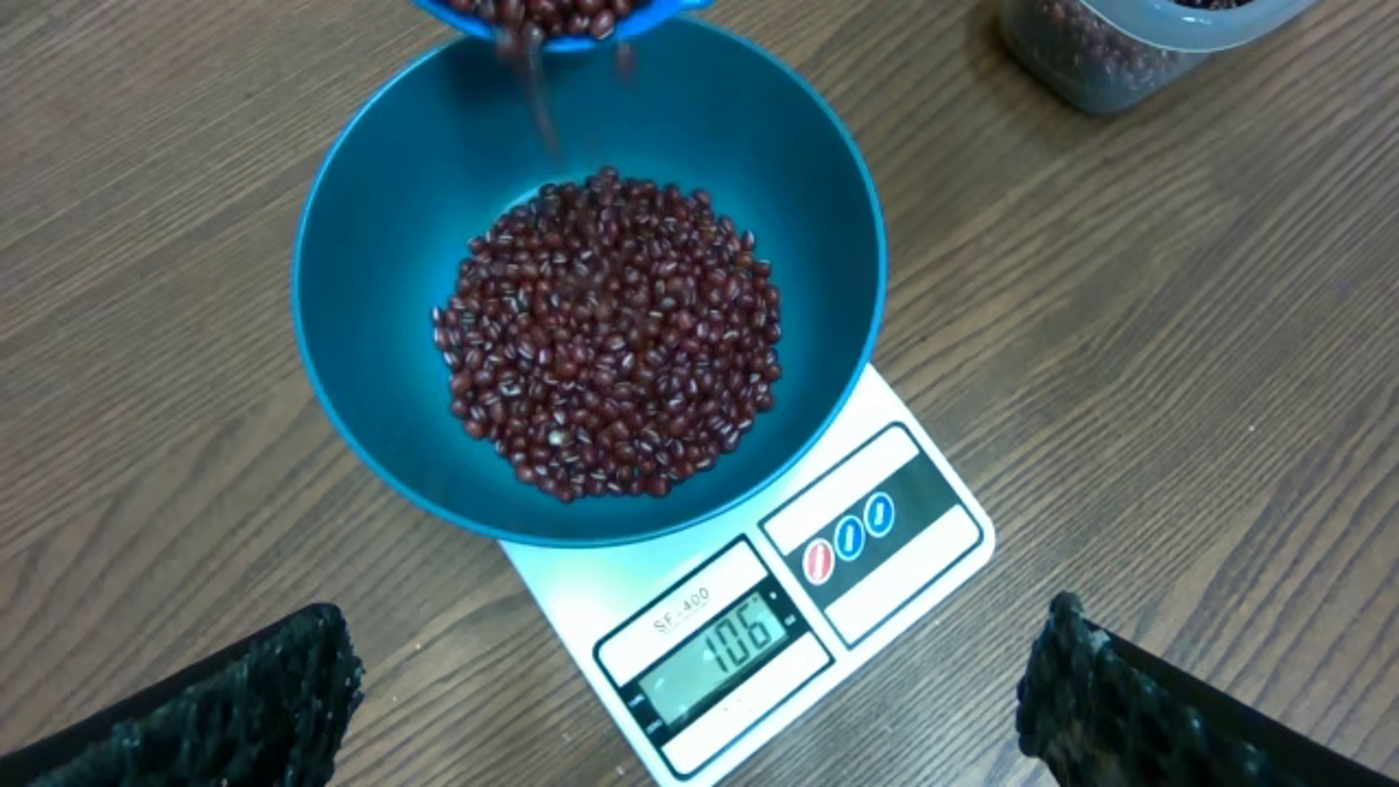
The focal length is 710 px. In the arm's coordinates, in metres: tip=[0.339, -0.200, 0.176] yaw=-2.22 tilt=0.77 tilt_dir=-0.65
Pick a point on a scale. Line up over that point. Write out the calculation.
Scale: pixel (722, 619)
Going straight down, the gripper lands at: (695, 634)
Error right in the picture ≈ 0.009 m
Error up in the picture ≈ 0.004 m
Picture right, in the arm's axes = (cos(yaw), sin(yaw)) = (cos(-2.22), sin(-2.22)) = (-0.605, -0.797)
Picture up, in the arm's axes = (-sin(yaw), cos(yaw)) = (0.797, -0.605)
Move = error right × picture right + error up × picture up = 0.009 × (-0.605, -0.797) + 0.004 × (0.797, -0.605) = (-0.002, -0.010) m
Target = tip + move = (0.339, -0.200) + (-0.002, -0.010) = (0.337, -0.210) m
Length of the move = √((-0.002)² + (-0.010)²) = 0.010 m
Lined up before moving (within 0.02 m)? 0.010 < 0.02, so yes
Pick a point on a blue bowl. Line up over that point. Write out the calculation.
Blue bowl: pixel (715, 123)
Going straight down, the gripper lands at: (695, 634)
Error right in the picture ≈ 0.005 m
Error up in the picture ≈ 0.171 m
Picture right, in the arm's axes = (cos(yaw), sin(yaw)) = (cos(-2.22), sin(-2.22)) = (-0.605, -0.797)
Picture up, in the arm's axes = (-sin(yaw), cos(yaw)) = (0.797, -0.605)
Move = error right × picture right + error up × picture up = 0.005 × (-0.605, -0.797) + 0.171 × (0.797, -0.605) = (0.133, -0.107) m
Target = tip + move = (0.339, -0.200) + (0.133, -0.107) = (0.472, -0.307) m
Length of the move = √(0.133² + (-0.107)²) = 0.171 m
Lined up before moving (within 0.02 m)? 0.171 ≥ 0.02, so no
